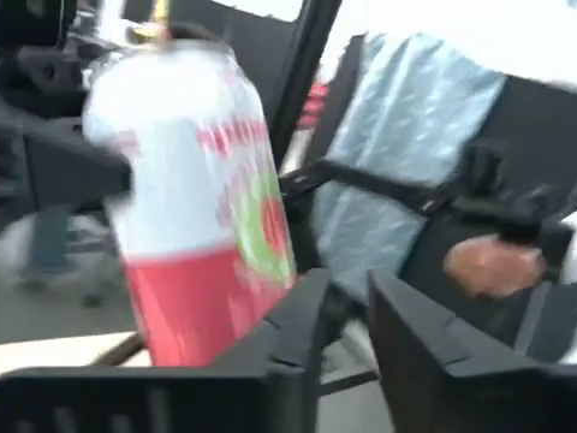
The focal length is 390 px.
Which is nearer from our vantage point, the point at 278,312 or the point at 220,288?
the point at 278,312

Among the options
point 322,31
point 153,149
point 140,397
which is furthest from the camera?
point 322,31

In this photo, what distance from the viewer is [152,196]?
0.147 meters

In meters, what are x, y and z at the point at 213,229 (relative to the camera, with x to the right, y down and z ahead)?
(-0.029, 0.005, 0.152)

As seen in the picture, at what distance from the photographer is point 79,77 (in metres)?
0.221

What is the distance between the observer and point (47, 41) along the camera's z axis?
21.1 cm

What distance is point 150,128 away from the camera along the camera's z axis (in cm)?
14.3

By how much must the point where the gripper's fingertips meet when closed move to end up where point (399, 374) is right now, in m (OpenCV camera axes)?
(0.005, 0.012, -0.032)

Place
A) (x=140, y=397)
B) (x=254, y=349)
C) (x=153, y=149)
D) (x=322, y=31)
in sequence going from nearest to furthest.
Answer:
(x=140, y=397)
(x=254, y=349)
(x=153, y=149)
(x=322, y=31)

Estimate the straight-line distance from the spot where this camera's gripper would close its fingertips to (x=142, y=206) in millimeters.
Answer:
85

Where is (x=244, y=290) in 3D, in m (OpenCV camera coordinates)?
(-0.017, 0.030, 0.158)

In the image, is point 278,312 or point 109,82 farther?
point 109,82

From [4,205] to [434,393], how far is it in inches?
6.55

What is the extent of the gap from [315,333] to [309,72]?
0.410 meters

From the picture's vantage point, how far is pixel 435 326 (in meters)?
0.069

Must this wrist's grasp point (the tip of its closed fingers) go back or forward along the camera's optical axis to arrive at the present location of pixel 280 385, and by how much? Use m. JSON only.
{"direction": "back", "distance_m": 0.069}

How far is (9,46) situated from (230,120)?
0.437 ft

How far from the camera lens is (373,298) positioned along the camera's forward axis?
93 mm

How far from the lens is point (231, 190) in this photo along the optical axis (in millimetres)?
154

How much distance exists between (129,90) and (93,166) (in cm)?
3.1

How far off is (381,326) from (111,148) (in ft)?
0.381

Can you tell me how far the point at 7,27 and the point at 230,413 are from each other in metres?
0.233

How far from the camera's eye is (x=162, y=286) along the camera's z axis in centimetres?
15.3

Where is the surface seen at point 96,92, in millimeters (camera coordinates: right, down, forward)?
(-74, -48, 155)

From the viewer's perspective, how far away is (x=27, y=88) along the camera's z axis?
0.658 ft
